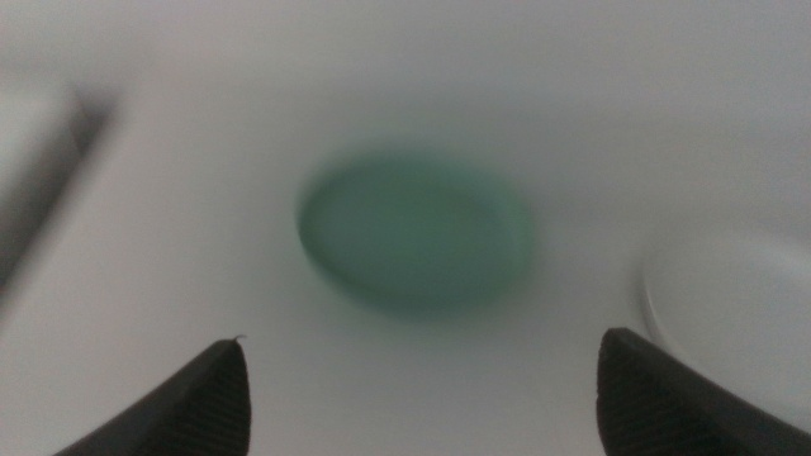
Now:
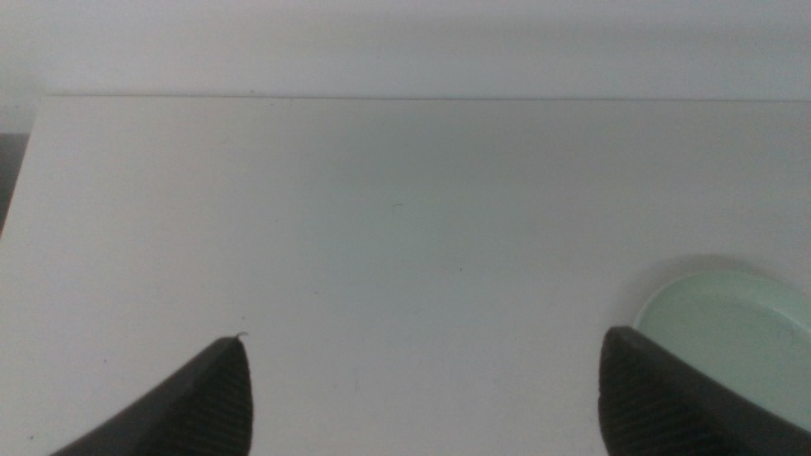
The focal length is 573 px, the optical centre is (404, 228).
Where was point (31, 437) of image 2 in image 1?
[106, 315]
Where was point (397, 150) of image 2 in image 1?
[446, 148]
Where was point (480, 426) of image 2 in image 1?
[516, 354]
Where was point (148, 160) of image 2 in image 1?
[235, 134]
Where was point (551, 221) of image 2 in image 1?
[585, 210]
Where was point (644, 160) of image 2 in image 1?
[671, 176]
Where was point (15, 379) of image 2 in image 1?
[100, 271]
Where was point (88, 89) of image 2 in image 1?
[192, 82]
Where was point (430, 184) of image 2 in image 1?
[475, 174]
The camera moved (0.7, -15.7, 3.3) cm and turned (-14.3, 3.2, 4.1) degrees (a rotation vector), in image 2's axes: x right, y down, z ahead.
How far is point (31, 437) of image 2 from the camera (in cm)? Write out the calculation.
In image 1: (106, 315)
Lens distortion: small
Corrected for the turn = (106, 315) rotated by (14.3, -3.2, -4.1) degrees = (70, 194)
Shift in y = 194 − 437 = -243 px
Pixels from centre = 194 − 228 = -34 px
Depth = (focal length × move down − pixels from centre × move ahead) / shift = (573 × (-15.7) − (-34) × 3.3) / (-243) = (-8996.1 − (-112.2)) / (-243) = -8883.9 / (-243) = 36.6 cm
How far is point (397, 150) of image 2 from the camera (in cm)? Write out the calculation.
In image 1: (446, 148)
Lens distortion: small
Corrected for the turn = (446, 148) rotated by (14.3, -3.2, -4.1) degrees = (404, -8)
Shift in y = -8 − 150 = -158 px
Pixels from centre = -8 − 228 = -236 px
Depth = (focal length × move down − pixels from centre × move ahead) / shift = (573 × (-15.7) − (-236) × 3.3) / (-158) = (-8996.1 − (-778.8)) / (-158) = -8217.3 / (-158) = 52.0 cm
